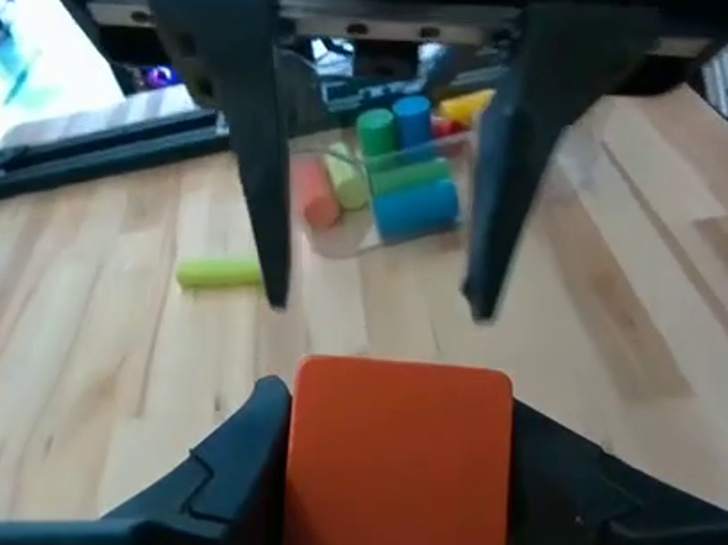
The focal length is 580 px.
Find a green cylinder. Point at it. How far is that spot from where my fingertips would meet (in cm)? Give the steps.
Where the fingertips would meet: pixel (374, 410), depth ≈ 11.0 cm
Green cylinder: pixel (376, 127), depth ≈ 46.5 cm
Forward = object depth − fingertip depth = 46.5 − 11.0 = 35.5 cm
Right of the fingertips ≈ 3.5 cm
Down from the fingertips ≈ -16.5 cm
Distance = √(forward² + right² + down²) = √(35.5² + 3.5² + (-16.5)²) = 39.3 cm
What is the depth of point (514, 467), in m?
0.078
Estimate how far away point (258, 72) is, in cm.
14.3
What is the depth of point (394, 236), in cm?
46.1
